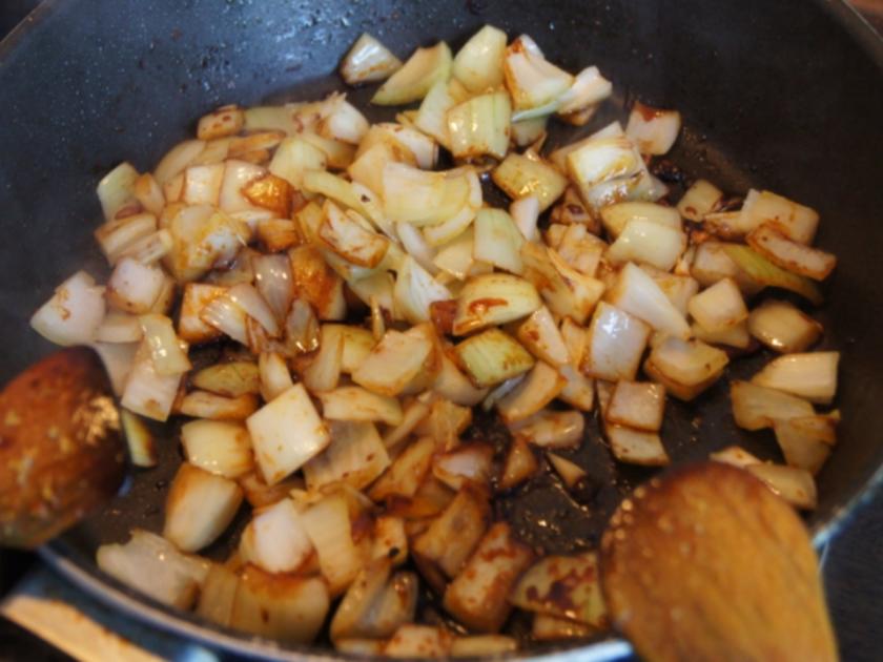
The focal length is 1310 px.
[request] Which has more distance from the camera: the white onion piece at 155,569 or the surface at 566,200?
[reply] The surface at 566,200.
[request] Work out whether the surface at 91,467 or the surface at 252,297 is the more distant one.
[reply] The surface at 252,297.
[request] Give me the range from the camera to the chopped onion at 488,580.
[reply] 30.9cm.
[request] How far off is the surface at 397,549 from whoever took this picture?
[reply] 31.4cm.
